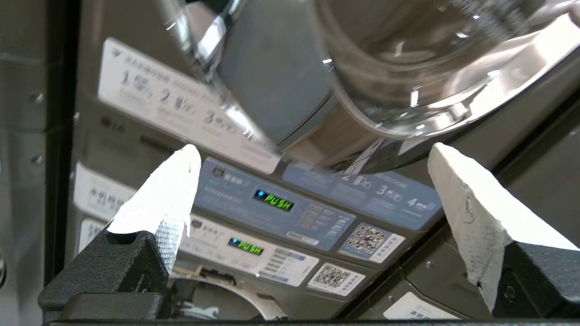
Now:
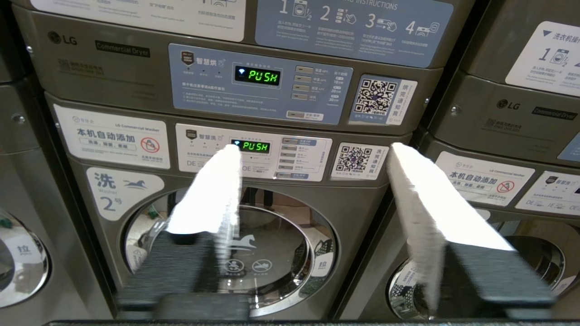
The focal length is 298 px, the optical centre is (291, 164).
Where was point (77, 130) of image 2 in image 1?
[91, 188]
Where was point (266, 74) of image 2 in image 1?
[281, 201]
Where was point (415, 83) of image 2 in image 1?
[403, 238]
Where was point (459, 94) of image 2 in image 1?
[436, 254]
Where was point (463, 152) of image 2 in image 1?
[425, 298]
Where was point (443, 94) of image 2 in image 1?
[423, 246]
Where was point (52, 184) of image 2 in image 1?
[40, 217]
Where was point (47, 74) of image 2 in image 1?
[84, 143]
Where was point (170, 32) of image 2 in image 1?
[210, 151]
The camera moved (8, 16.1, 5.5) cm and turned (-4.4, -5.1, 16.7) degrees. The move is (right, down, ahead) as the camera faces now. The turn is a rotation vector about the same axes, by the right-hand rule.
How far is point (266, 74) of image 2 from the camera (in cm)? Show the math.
Match in image 1: (281, 201)
Lens distortion: small
Without the rotation = (281, 201) rotated by (4.4, 5.1, -16.7) degrees = (315, 176)
Parallax in y = 176 - 74 = 102 px
Pixels from centre = 176 - 164 = 12 px
Depth = (focal length × move down - pixels from centre × move ahead) / parallax = (298 × 16.1 - 12 × 5.5) / 102 = (4797.8 - 66) / 102 = 4731.8 / 102 = 46.4 cm
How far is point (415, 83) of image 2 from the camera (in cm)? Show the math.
Match in image 1: (403, 238)
Lens distortion: small
Without the rotation = (403, 238) rotated by (4.4, 5.1, -16.7) degrees = (447, 177)
Parallax in y = 177 - 83 = 94 px
Pixels from centre = 177 - 164 = 13 px
Depth = (focal length × move down - pixels from centre × move ahead) / parallax = (298 × 16.1 - 13 × 5.5) / 94 = (4797.8 - 71.5) / 94 = 4726.3 / 94 = 50.3 cm
